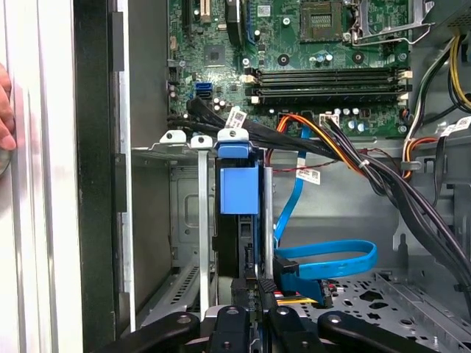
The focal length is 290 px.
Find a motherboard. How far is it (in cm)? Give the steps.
Pixel: (268, 58)
Endpoints: (168, 68), (408, 68)
Apparent span = 408 - 168 = 240 px
Physical span ≈ 23.7 cm
Depth = focal length × physical span / apparent span = 290 × 23.7 / 240 = 28.6 cm
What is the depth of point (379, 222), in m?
0.31
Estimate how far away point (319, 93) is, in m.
0.28
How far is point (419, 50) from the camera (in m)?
0.30
